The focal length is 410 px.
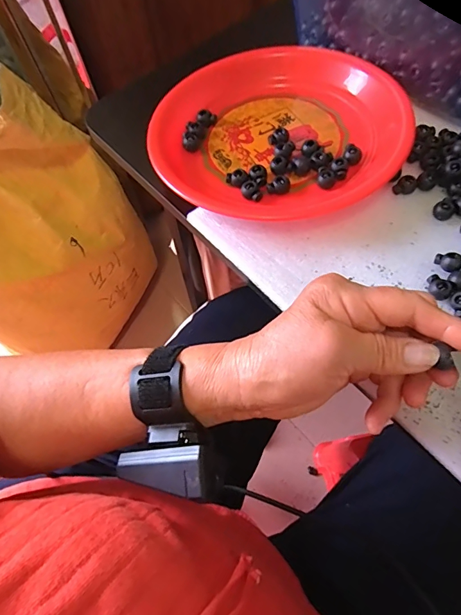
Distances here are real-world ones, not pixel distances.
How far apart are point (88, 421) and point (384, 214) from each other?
28.0cm

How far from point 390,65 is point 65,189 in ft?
2.039

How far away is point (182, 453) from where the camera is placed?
249 millimetres

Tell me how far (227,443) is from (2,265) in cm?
58.5

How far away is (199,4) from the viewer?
0.807m

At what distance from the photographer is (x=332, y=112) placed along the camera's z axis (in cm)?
39.2

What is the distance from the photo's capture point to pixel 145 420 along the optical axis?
0.862ft

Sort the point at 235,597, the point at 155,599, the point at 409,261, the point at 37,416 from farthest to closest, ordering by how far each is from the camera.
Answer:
1. the point at 409,261
2. the point at 37,416
3. the point at 235,597
4. the point at 155,599

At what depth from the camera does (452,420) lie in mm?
269

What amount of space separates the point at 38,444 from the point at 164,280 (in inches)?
36.58

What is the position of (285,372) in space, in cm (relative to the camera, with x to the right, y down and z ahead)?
(3.0, 3.6, 22.6)

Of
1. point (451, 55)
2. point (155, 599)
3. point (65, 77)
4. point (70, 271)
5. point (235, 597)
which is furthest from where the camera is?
point (70, 271)

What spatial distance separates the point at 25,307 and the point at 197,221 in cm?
62.0

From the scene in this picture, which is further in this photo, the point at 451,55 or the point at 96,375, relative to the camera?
the point at 451,55

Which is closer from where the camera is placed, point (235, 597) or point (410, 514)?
point (235, 597)

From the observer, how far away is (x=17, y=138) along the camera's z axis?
0.652m

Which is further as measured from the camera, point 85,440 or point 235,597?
point 85,440

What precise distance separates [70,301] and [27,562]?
0.762m

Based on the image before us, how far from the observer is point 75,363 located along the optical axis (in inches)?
11.13

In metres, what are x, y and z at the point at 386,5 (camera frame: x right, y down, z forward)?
(0.151, -0.291, 0.394)

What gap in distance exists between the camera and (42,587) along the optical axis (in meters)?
0.177

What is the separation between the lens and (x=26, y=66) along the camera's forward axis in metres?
0.713

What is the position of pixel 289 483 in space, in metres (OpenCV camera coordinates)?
(0.136, 0.402, 0.936)
